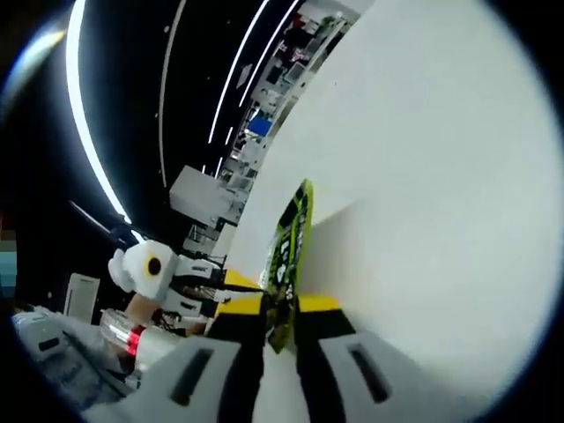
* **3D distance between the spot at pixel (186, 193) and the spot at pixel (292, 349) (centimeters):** 482
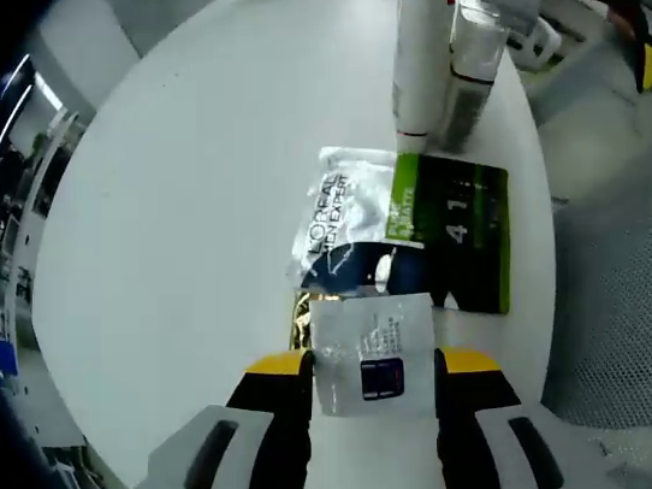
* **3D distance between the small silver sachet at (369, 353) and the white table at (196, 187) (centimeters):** 22
